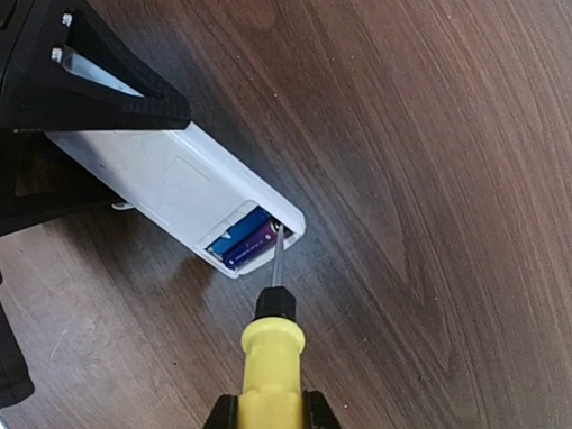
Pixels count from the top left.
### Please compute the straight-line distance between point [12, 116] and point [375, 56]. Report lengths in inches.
Approximately 8.4 in.

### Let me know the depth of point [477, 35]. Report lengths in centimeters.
I'd estimate 26.0 cm.

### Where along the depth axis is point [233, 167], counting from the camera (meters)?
Point [233, 167] sits about 0.157 m away.

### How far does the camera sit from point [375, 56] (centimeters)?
About 23.2 cm from the camera.

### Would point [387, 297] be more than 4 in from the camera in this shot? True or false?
true

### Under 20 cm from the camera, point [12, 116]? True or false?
true

